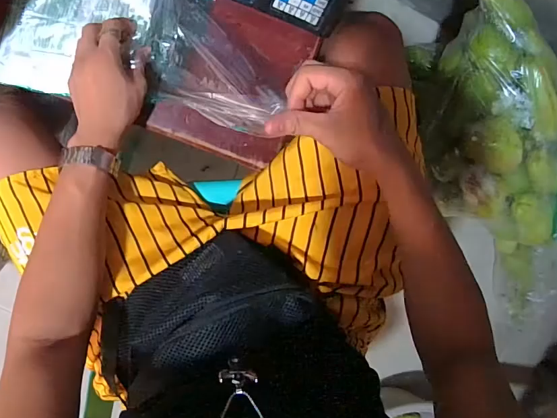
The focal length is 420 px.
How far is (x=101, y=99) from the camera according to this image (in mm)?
396

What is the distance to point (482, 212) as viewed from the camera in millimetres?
671

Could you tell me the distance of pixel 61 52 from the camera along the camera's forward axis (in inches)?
16.83

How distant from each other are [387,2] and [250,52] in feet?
2.068

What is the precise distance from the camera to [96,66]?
15.44 inches

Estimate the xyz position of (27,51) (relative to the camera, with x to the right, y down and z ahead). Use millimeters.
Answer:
(-298, -199, 417)

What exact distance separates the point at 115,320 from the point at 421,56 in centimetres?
74.6

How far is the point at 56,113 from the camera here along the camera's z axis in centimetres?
47.4

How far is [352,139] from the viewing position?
1.193 ft

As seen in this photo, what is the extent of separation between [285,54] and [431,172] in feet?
1.061

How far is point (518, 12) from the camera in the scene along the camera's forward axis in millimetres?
542

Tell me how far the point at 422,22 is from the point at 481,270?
0.710 meters

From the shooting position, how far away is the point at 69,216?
35.9 cm

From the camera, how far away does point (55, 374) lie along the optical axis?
0.296 m

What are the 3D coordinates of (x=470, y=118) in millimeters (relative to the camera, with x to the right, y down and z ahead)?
(327, -137, 625)

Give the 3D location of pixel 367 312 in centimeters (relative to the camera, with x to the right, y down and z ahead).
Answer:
(10.9, 11.7, 46.8)
